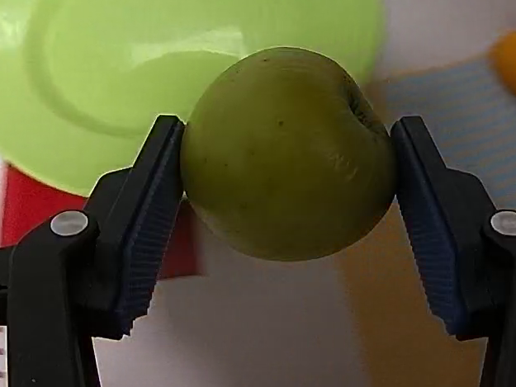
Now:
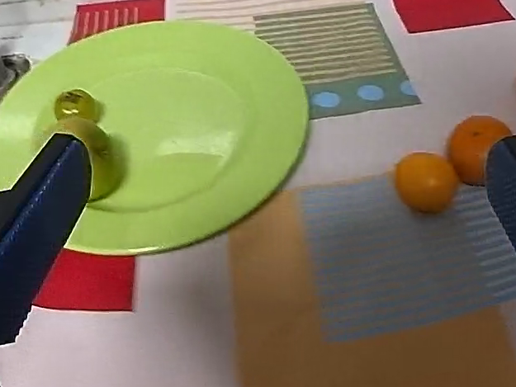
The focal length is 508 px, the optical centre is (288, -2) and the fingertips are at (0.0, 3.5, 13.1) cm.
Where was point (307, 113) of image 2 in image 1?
out of view
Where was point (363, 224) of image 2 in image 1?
[464, 119]
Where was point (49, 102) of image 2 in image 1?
[40, 4]
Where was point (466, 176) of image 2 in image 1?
out of view
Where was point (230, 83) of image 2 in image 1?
out of view
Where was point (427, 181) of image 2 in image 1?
out of view
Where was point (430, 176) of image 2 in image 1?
out of view
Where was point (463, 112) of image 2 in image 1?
out of view
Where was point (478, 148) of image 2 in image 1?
out of view
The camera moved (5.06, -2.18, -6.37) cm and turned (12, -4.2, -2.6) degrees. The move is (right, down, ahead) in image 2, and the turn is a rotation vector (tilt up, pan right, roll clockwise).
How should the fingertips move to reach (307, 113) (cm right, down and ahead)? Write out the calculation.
Same point in image 1: out of view, so can't triangulate
Depth by eye: about 31.1 cm
Right of the camera: about 1.2 cm
Down from the camera: about 7.2 cm
Offset = (right, down, depth) - fingertips = (1.2, 7.2, 31.1) - (0.0, 3.5, 13.1) = (1.2, 3.7, 18.0) cm
Would the fingertips close on that exact spot? no
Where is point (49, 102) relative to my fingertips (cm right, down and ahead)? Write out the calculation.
Same point in image 1: (40, 4)
Lens distortion: too large to triangulate
Depth by eye: about 33.2 cm
Right of the camera: about -17.3 cm
Down from the camera: about 7.6 cm
Offset = (right, down, depth) - fingertips = (-17.3, 7.6, 33.2) - (0.0, 3.5, 13.1) = (-17.3, 4.1, 20.1) cm
Would the fingertips close on that exact spot? no
